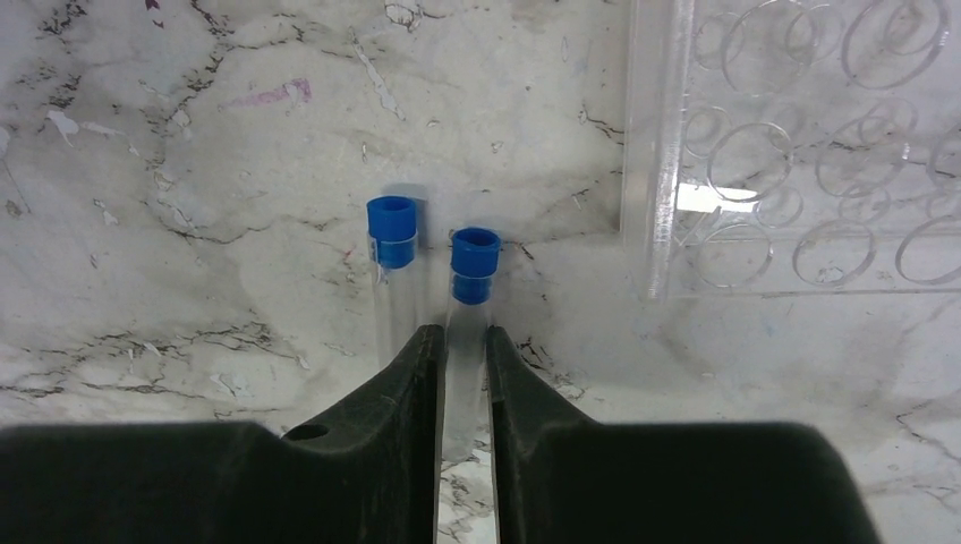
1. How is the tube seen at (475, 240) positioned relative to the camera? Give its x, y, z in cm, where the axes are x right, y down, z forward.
(-0.2, -0.9, 13.5)
